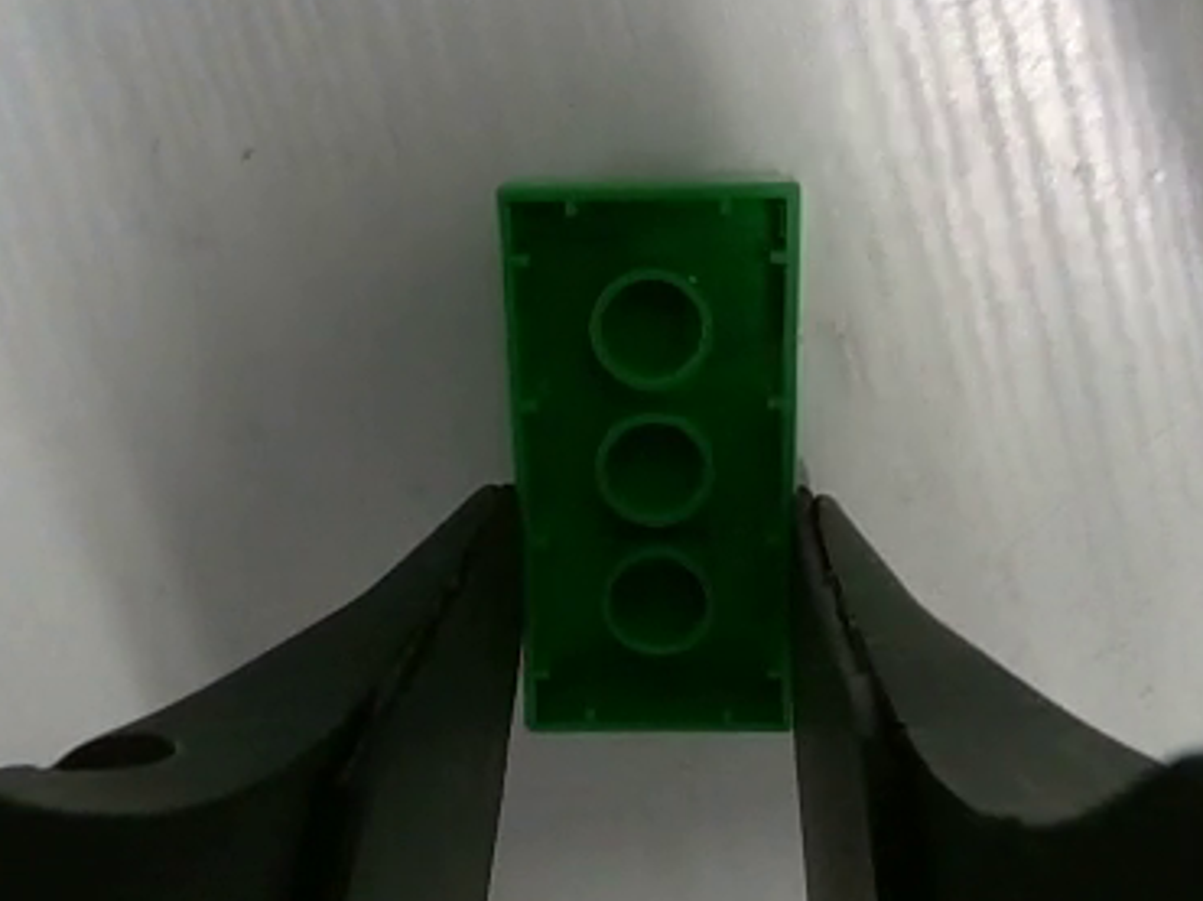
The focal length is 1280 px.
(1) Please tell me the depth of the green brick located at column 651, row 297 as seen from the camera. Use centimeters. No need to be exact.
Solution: About 14 cm
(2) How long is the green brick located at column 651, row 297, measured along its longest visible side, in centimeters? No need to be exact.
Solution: About 6 cm
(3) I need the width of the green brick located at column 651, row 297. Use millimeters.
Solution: About 30 mm
